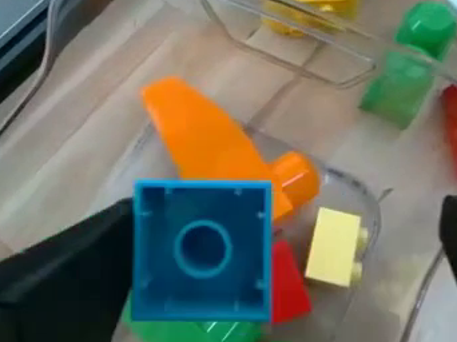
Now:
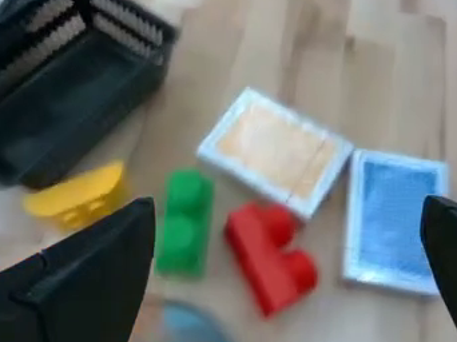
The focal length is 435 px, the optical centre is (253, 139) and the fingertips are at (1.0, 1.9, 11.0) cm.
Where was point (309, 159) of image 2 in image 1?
out of view
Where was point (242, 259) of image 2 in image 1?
[454, 125]
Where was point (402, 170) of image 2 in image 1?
out of view
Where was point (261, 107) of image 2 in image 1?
out of view
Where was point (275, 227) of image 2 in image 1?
out of view
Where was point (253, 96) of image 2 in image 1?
out of view
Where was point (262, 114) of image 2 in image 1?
out of view
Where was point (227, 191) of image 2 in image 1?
out of view
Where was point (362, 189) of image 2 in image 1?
out of view
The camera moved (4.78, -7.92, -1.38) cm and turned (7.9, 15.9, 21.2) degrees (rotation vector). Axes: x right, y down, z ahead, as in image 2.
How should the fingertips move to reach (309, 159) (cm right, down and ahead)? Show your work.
In image 1: out of view, so can't triangulate
Depth ≈ 30.0 cm
Right of the camera = (x − centre x) × depth / focal length = (309 − 253) × 30.0 / 435 = 3.9 cm
Down from the camera = (y − centre y) × depth / focal length = (159 − 139) × 30.0 / 435 = 1.4 cm
From the fingertips = (right, down, depth) − fingertips = (3.9, 1.4, 30.0) − (1.0, 1.9, 11.0) = (2.9, -0.5, 19.0) cm
Between the fingers? no
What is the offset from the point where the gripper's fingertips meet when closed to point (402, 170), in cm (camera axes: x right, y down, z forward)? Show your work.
In image 1: out of view, so can't triangulate
Depth ≈ 29.8 cm
Right of the camera = (x − centre x) × depth / focal length = (402 − 253) × 29.8 / 435 = 10.2 cm
Down from the camera = (y − centre y) × depth / focal length = (170 − 139) × 29.8 / 435 = 2.1 cm
From the fingertips = (right, down, depth) − fingertips = (10.2, 2.1, 29.8) − (1.0, 1.9, 11.0) = (9.2, 0.2, 18.8) cm
Between the fingers? no
